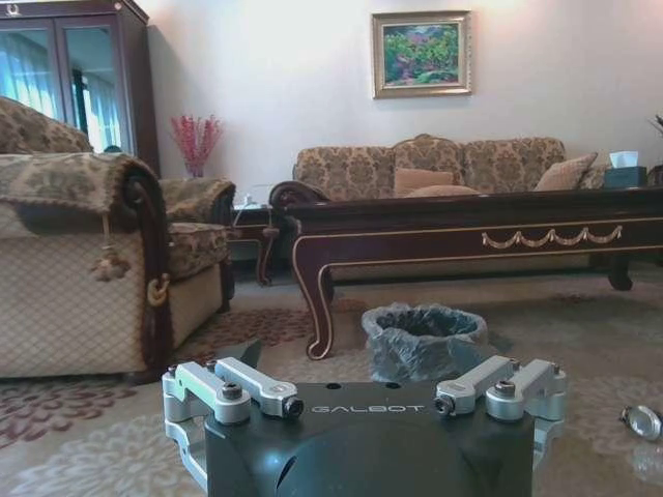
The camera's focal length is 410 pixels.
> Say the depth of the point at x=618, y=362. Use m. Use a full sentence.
The picture puts the point at x=618, y=362 at a depth of 1.19 m.
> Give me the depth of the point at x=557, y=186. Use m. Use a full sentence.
The point at x=557, y=186 is at a depth of 2.67 m.
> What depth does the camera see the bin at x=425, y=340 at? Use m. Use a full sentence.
From the viewpoint of this photo, the bin at x=425, y=340 is 0.70 m away.
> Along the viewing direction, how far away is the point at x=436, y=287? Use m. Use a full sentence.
The z-distance from the camera to the point at x=436, y=287 is 2.41 m.
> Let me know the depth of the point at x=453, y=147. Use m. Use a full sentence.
Relative to the camera, the point at x=453, y=147 sits at a depth of 3.16 m.
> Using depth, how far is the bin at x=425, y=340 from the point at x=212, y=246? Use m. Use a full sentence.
The direct distance between the bin at x=425, y=340 and the point at x=212, y=246 works out to 1.14 m.
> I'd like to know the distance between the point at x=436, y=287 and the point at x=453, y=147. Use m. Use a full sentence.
Between the point at x=436, y=287 and the point at x=453, y=147, the distance is 1.31 m.
